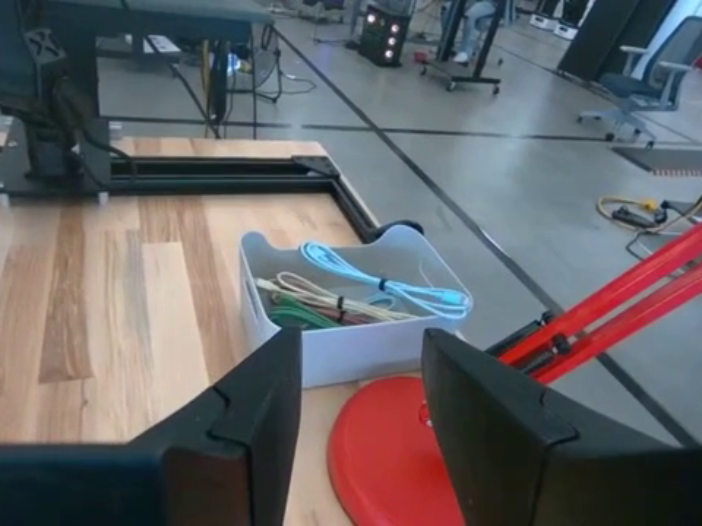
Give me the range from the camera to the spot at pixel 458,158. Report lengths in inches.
138.2
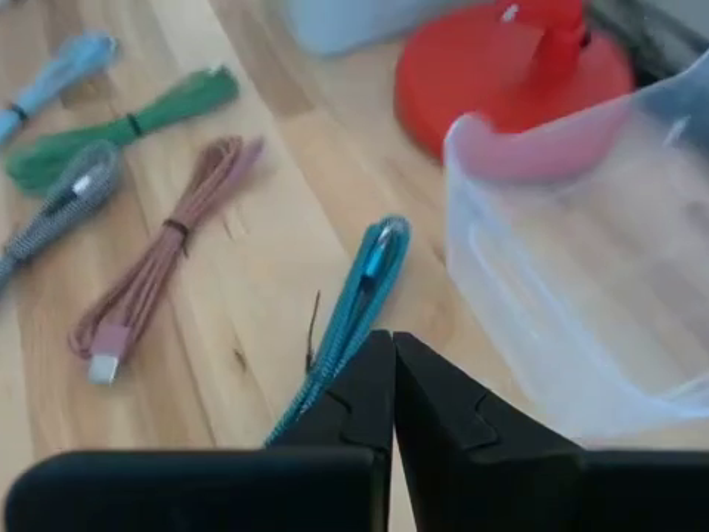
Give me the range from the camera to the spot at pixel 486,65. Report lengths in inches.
12.1
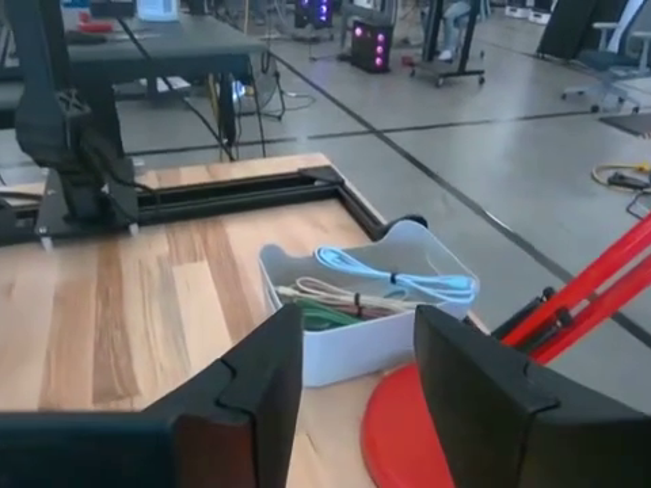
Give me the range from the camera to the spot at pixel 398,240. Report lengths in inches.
20.6
